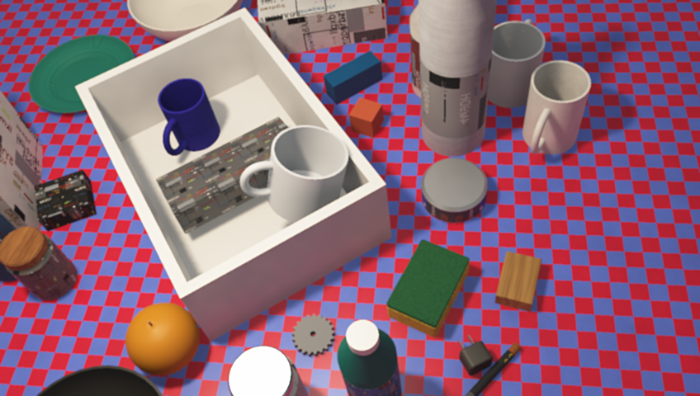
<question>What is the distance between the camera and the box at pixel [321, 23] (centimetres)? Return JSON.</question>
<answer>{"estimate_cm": 104.7}</answer>
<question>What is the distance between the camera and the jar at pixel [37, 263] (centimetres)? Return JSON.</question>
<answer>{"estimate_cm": 81.9}</answer>
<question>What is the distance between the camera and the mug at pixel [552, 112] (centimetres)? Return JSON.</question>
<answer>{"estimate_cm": 86.0}</answer>
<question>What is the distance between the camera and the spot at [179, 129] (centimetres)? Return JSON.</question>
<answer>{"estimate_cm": 95.4}</answer>
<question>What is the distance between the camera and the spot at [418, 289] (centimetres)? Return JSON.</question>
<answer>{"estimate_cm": 79.5}</answer>
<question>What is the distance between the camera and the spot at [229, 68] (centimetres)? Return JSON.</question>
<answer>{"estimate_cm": 102.8}</answer>
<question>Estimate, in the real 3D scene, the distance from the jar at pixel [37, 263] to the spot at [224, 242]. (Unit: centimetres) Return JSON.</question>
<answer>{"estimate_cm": 22.5}</answer>
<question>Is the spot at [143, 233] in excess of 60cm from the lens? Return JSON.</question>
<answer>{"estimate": true}</answer>
